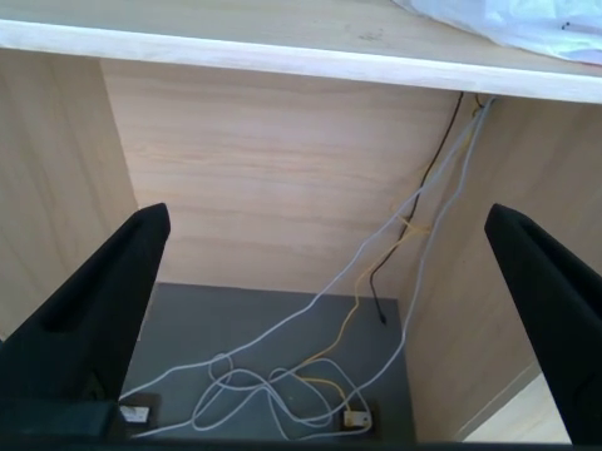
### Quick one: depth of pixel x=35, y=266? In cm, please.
Approximately 62.8 centimetres

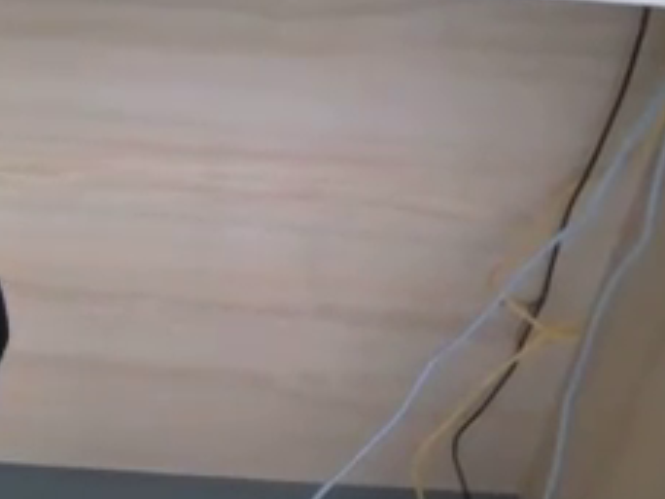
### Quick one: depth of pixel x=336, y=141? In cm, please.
Approximately 90.6 centimetres

